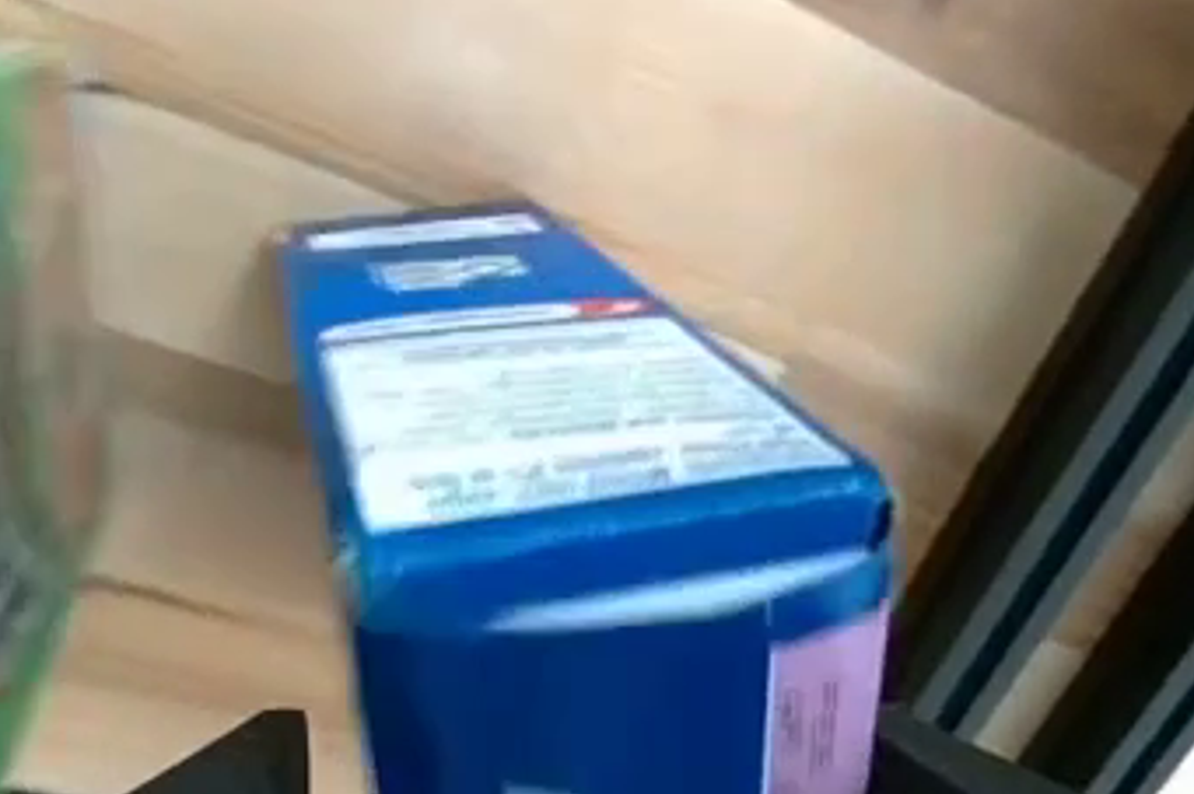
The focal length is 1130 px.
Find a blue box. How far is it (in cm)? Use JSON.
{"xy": [579, 627], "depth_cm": 7.7}
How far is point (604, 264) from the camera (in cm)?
13.9
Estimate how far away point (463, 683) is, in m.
0.078
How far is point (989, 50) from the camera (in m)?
0.185
